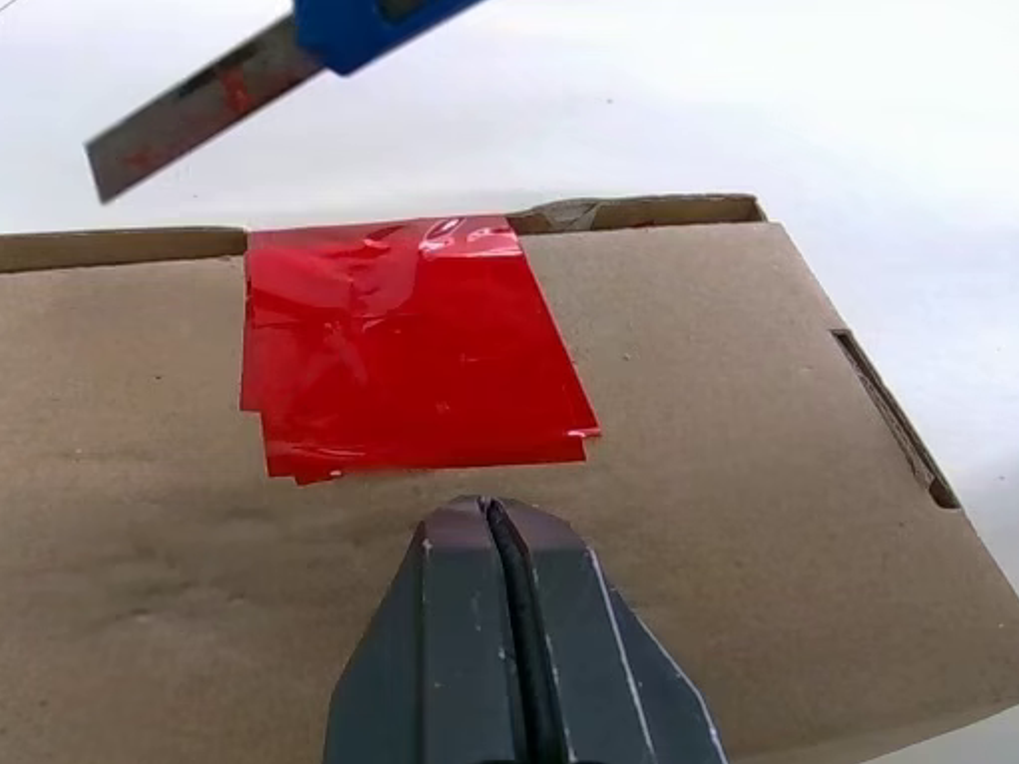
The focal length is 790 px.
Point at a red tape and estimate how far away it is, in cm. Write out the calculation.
Pixel: (405, 348)
Opposite edges: (244, 360), (558, 335)
Apparent size = sqrt((558 - 244)^2 + (360 - 335)^2) = 315 px
Real size ≈ 4.9 cm
Depth = focal length * real size / apparent size = 790 * 4.9 / 315 = 12.3 cm
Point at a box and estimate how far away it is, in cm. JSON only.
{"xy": [118, 617], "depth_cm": 9.6}
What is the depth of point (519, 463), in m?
0.111
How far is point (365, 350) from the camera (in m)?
0.121
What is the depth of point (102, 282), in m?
0.126
